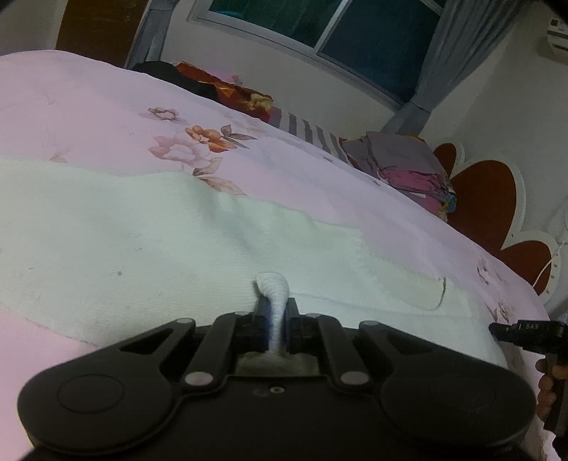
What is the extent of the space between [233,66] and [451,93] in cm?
151.5

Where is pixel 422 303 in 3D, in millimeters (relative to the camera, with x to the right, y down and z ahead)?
(145, 64, 236)

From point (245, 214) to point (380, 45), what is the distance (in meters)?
1.817

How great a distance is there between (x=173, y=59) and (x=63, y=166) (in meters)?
1.698

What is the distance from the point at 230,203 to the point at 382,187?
12.72 inches

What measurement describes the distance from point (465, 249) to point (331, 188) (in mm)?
359

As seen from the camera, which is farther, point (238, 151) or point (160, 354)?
point (238, 151)

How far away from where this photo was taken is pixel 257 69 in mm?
1407

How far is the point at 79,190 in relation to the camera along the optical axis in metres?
0.138

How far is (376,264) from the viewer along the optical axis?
0.803 feet

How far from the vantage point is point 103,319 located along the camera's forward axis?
0.101 meters

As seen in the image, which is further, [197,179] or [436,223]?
[436,223]

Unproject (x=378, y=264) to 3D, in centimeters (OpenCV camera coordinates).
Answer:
(9.7, 2.4, 24.8)

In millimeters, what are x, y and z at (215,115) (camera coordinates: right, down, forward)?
(-86, -166, 312)

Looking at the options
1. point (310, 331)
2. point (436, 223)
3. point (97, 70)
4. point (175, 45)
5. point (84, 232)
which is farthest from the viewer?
point (175, 45)

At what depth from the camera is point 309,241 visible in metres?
0.219

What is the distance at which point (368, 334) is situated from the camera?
0.085m

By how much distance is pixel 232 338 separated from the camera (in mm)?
87

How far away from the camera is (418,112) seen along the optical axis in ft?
4.817

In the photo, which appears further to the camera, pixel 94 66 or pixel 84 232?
pixel 94 66

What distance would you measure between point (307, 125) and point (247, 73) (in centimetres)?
52.1

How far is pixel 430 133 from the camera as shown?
5.142ft

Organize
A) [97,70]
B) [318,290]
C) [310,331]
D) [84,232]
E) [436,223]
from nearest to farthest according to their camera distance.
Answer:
[310,331], [84,232], [318,290], [97,70], [436,223]
